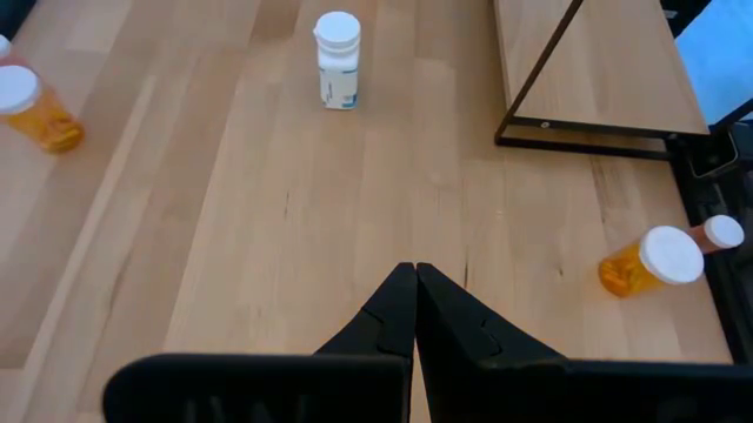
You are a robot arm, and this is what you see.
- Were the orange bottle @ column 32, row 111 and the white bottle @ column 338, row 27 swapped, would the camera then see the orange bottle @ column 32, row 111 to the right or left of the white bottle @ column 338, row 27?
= right
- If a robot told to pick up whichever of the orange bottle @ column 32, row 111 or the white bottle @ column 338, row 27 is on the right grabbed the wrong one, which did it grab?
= the orange bottle
